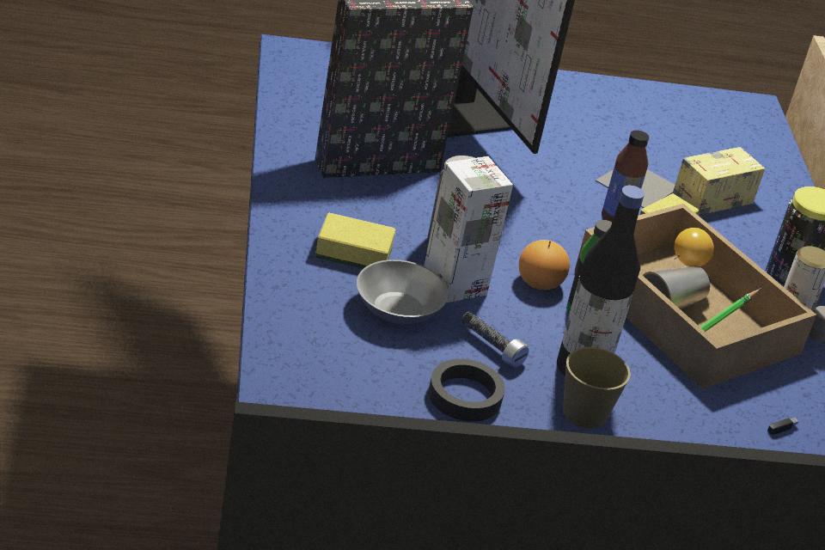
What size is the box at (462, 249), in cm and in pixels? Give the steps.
True size ≈ 21.7 cm
Endpoints: (452, 301), (482, 157)
Size in pixels = √((482 − 452)² + (301 − 157)²) = 147 px
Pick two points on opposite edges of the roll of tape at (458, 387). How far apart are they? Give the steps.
True size ≈ 9.8 cm
Endpoints: (431, 381), (502, 399)
Size in pixels = √((502 − 431)² + (399 − 381)²) = 73 px
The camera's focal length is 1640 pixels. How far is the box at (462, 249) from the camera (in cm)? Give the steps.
Depth = focal length × true size ÷ size in pixels = 1640 × 21.7 ÷ 147 = 242.1 cm
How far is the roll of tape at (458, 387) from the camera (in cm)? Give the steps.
Depth = focal length × true size ÷ size in pixels = 1640 × 9.8 ÷ 73 = 220.2 cm
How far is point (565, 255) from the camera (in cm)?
242.6
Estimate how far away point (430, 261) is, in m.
2.405
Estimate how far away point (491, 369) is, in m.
2.242
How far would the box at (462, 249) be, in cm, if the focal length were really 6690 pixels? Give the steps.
Depth = focal length × true size ÷ size in pixels = 6690 × 21.7 ÷ 147 = 987.6 cm
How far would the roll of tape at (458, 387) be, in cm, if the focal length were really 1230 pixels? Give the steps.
Depth = focal length × true size ÷ size in pixels = 1230 × 9.8 ÷ 73 = 165.1 cm
